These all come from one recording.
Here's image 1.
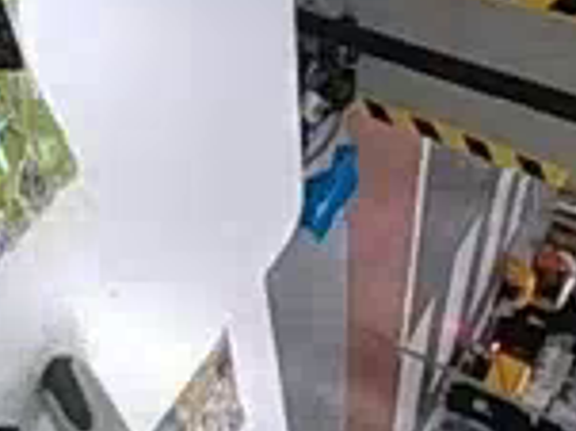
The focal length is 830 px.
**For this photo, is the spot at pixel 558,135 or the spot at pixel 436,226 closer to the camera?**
Pretty sure it's the spot at pixel 558,135.

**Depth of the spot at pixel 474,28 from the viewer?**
Close to 2.37 m.

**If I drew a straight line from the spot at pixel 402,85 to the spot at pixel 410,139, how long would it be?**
Around 1.21 m, point to point.

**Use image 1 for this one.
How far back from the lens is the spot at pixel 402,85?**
2.77 m, roughly.

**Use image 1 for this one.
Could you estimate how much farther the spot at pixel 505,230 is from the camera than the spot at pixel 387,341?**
I'd say 3.20 m.

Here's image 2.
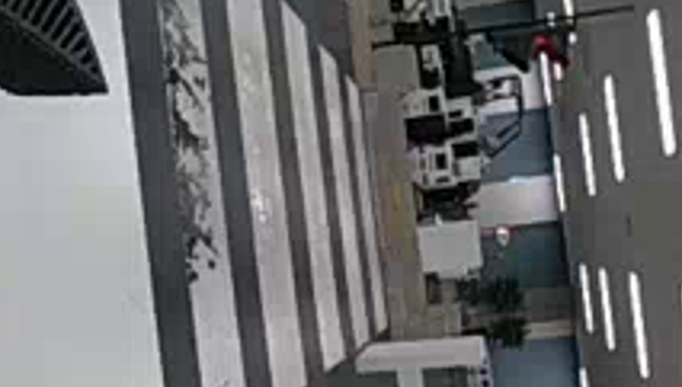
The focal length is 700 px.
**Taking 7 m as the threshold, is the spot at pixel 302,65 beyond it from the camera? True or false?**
false

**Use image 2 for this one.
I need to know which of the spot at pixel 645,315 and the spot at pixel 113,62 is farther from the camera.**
I'd go with the spot at pixel 645,315.

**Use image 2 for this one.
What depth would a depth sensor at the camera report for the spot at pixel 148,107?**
About 2.36 m from the camera.

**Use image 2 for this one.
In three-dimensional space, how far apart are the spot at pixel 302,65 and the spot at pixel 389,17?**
I'd say 2.89 m.

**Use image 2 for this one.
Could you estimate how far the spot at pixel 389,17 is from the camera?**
Roughly 7.19 m.

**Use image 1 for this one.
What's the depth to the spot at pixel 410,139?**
Looks like 3.97 m.

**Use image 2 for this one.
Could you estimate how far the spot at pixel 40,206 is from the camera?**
0.49 m from the camera.

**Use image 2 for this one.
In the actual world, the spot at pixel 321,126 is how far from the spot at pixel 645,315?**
It's about 5.06 m.

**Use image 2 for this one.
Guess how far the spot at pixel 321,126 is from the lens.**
That's 4.86 m.

